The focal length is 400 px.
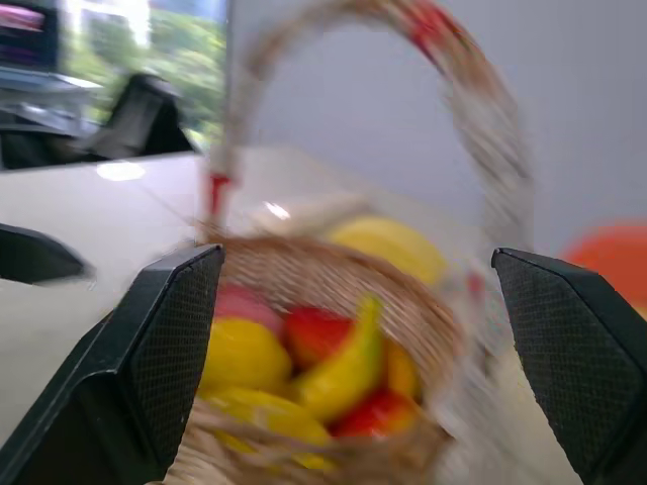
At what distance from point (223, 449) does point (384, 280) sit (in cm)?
17.4

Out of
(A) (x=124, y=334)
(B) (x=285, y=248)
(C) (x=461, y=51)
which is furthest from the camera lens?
(B) (x=285, y=248)

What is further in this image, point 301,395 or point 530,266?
point 301,395

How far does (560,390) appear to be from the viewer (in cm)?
7.4

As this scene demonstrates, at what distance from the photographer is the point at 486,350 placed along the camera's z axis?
0.136 meters

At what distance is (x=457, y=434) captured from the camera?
148mm

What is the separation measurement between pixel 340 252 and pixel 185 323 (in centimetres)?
21.7

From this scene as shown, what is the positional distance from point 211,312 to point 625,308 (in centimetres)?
8.3

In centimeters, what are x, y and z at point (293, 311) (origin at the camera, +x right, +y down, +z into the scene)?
(-1.8, 5.2, 30.1)

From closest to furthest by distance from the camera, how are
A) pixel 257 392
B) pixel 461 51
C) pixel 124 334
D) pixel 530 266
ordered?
pixel 124 334 → pixel 530 266 → pixel 461 51 → pixel 257 392

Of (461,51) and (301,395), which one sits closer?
(461,51)

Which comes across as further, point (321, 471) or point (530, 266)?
point (321, 471)

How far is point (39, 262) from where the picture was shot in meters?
0.209

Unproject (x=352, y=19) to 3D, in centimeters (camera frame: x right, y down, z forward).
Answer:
(1.4, -8.9, 15.8)

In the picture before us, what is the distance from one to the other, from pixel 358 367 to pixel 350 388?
0.013m

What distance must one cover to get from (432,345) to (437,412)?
9.7cm

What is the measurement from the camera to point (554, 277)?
0.077 metres

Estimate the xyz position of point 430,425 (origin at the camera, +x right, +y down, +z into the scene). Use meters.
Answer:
(0.043, 0.070, 0.150)

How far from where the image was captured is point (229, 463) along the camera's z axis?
0.136 metres

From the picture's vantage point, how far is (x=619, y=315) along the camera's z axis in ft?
0.213

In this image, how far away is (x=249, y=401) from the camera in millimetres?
190

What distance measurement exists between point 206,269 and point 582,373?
7.8 centimetres

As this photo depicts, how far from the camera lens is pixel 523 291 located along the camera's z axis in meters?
0.089
